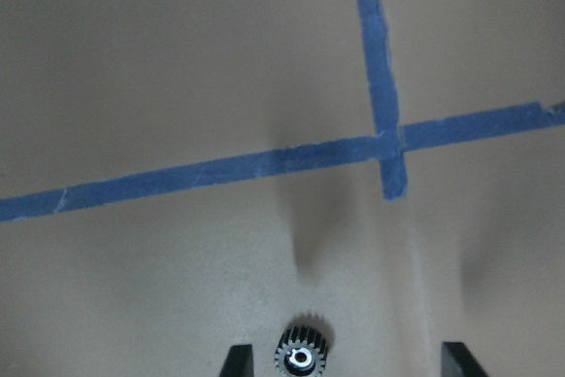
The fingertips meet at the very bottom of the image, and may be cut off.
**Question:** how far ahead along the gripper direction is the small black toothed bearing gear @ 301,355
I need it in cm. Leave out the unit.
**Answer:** 2.9

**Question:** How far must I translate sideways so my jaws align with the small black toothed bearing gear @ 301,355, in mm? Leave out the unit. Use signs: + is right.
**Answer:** -17

